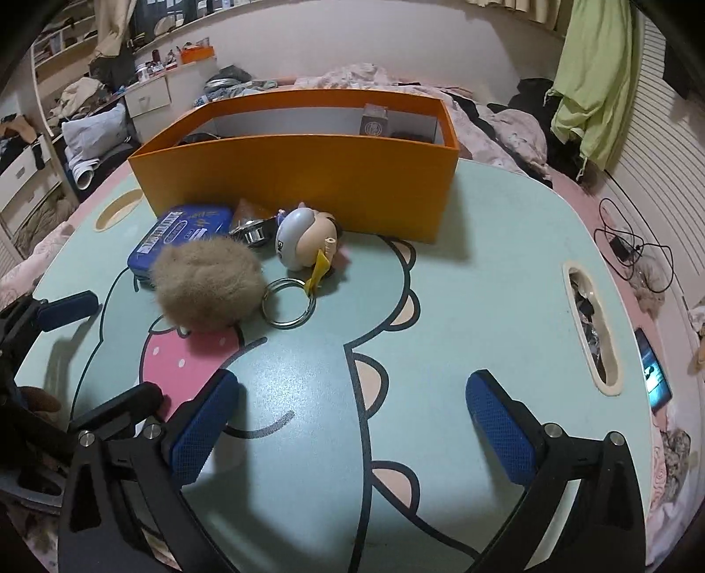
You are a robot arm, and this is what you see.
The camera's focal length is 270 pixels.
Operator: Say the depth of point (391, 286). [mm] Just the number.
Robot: 143
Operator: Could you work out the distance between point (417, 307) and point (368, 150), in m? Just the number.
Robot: 0.082
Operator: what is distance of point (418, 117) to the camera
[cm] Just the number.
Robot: 19.2
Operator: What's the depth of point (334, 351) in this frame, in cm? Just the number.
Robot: 12.1
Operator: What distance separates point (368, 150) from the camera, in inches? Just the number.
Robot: 4.6
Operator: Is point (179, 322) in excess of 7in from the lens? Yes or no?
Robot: no
